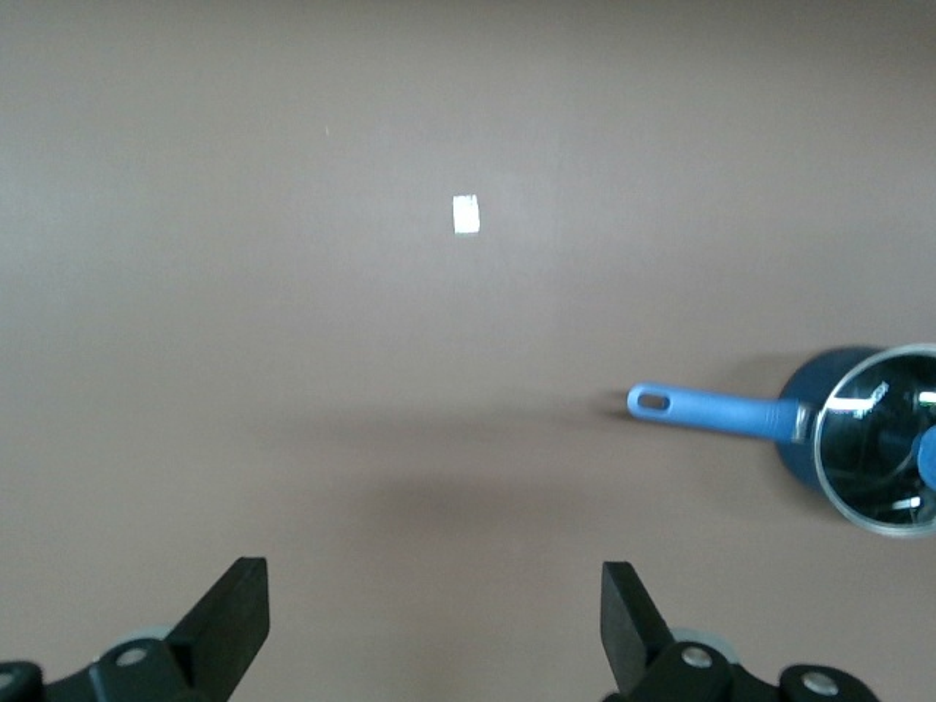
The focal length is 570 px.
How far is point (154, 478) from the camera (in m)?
0.592
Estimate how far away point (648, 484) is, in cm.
58.4
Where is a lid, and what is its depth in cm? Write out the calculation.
Pixel: (875, 417)
Endpoints: (875, 356), (875, 530)
Size in the image = 530 - 356 = 174 px
True size ≈ 15.9 cm
Depth = focal length * true size / size in the image = 570 * 15.9 / 174 = 52.1 cm
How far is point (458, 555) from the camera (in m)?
0.596
